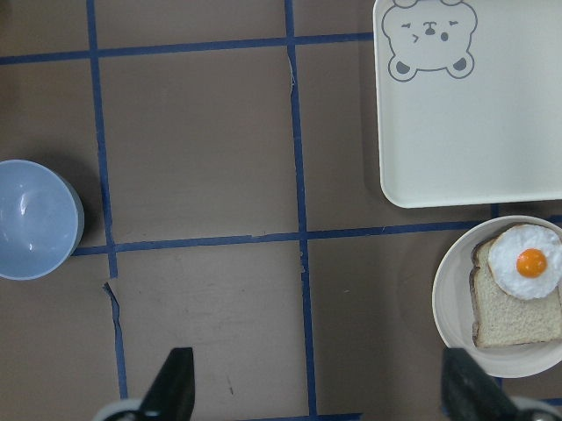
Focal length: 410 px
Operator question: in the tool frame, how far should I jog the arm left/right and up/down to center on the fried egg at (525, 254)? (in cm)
Right by 27.1 cm / down by 2.9 cm.

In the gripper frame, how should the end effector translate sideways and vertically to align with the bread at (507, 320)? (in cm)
Right by 25.7 cm / down by 11.1 cm.

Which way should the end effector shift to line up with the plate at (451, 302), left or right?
Right.

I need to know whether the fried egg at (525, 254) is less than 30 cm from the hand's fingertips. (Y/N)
N.

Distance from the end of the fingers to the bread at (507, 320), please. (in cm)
42.8 cm.

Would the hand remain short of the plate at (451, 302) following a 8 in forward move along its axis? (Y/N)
Y.

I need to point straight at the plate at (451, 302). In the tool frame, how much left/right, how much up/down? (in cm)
Right by 19.4 cm / down by 9.3 cm.

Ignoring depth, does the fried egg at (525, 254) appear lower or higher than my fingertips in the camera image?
Higher.

